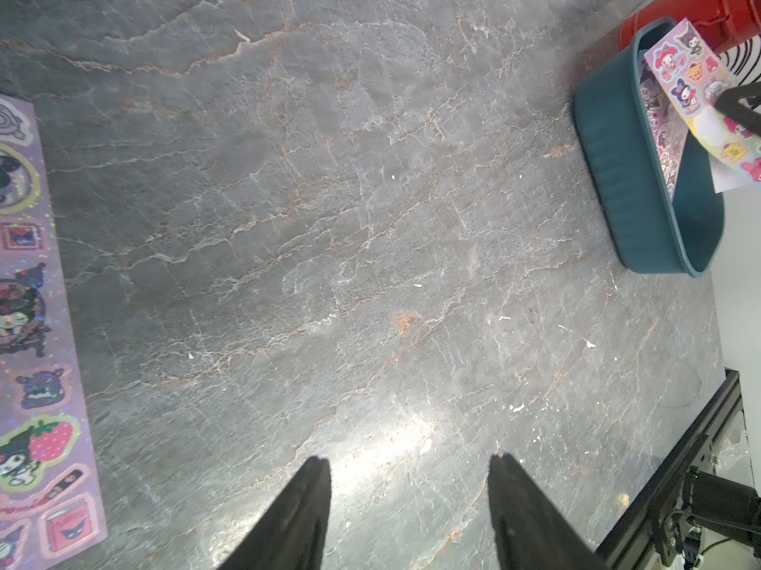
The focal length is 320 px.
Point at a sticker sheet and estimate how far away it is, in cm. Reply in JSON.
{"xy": [692, 74], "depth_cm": 30.9}
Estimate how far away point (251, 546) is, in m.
0.061
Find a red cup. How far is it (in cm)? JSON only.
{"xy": [726, 22], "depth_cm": 34.0}
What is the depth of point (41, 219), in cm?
12.7
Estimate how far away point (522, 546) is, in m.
0.070
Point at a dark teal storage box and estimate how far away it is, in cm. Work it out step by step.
Position in the image: (666, 234)
Endpoints: (619, 52), (678, 272)
Size in pixels = sqrt((678 - 619)^2 + (272 - 52)^2) = 228 px
Real size: about 20.9 cm
Distance = focal length * real size / size in pixels = 320 * 20.9 / 228 = 29.3 cm
